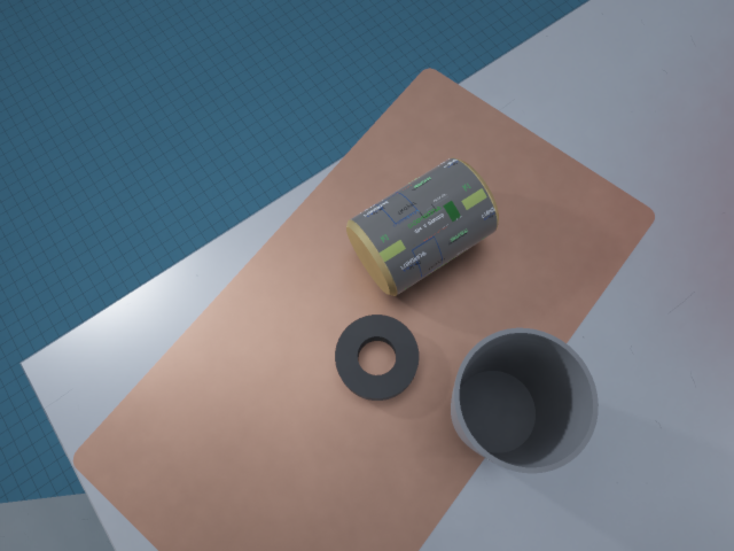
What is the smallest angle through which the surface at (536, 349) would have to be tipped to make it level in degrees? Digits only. 85
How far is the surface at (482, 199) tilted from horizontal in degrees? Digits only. 28
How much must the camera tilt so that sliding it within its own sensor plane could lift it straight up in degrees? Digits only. 72
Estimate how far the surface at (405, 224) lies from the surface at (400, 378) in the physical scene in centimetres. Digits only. 12
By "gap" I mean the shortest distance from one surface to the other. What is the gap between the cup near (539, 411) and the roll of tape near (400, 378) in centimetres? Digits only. 3
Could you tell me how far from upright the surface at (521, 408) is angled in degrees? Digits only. 90
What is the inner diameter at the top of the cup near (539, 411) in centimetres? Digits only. 9
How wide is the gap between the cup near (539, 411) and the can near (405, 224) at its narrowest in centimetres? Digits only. 8
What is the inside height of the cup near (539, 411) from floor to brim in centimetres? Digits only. 11
